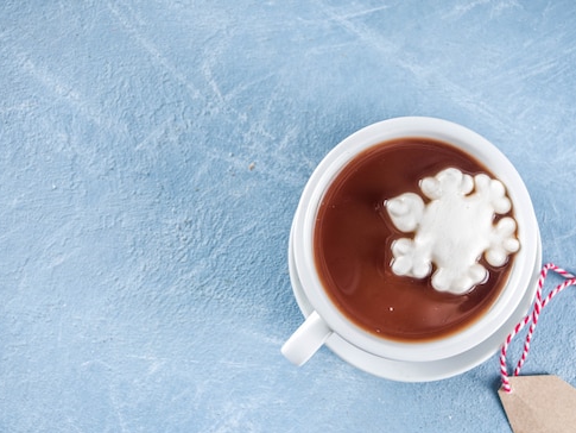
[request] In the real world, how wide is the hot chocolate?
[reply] 0.083 metres
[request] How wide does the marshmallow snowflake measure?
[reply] 0.054 metres
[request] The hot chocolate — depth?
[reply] 0.448 metres
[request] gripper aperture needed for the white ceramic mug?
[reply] 0.107 metres
